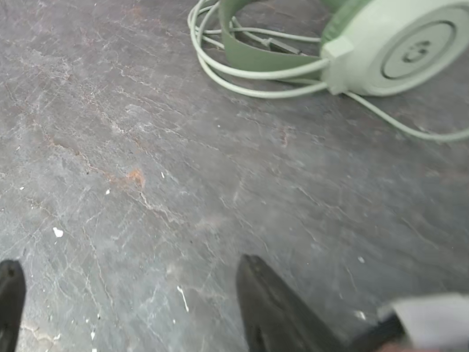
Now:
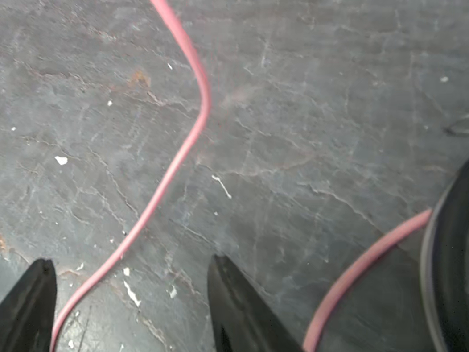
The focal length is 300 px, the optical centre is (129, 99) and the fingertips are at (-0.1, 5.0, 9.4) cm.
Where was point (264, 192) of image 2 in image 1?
[214, 313]
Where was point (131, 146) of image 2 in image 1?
[118, 239]
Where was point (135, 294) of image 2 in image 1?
out of view
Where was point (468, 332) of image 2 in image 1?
out of view
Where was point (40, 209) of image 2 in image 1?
[32, 273]
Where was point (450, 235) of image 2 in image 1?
out of view
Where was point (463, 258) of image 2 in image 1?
out of view
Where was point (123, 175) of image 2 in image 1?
[107, 263]
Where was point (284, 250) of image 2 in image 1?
out of view
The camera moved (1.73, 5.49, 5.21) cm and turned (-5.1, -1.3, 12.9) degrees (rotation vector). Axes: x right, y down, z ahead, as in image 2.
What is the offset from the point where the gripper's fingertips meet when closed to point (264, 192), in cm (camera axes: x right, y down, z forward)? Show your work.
Match in image 1: (214, 313)
Lens distortion: small, but non-square pixels can throw off triangulation
Depth ~ 16.1 cm
Right of the camera ~ 7.3 cm
Down from the camera ~ 4.6 cm
From the fingertips = (right, down, depth) - fingertips = (7.3, 4.6, 16.1) - (-0.1, 5.0, 9.4) = (7.4, -0.4, 6.7) cm
Between the fingers? no
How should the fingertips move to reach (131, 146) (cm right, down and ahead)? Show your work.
Match in image 1: (118, 239)
Lens distortion: small, but non-square pixels can throw off triangulation
Depth ~ 20.6 cm
Right of the camera ~ 0.2 cm
Down from the camera ~ 3.0 cm
From the fingertips = (right, down, depth) - fingertips = (0.2, 3.0, 20.6) - (-0.1, 5.0, 9.4) = (0.3, -2.0, 11.2) cm
Between the fingers? no
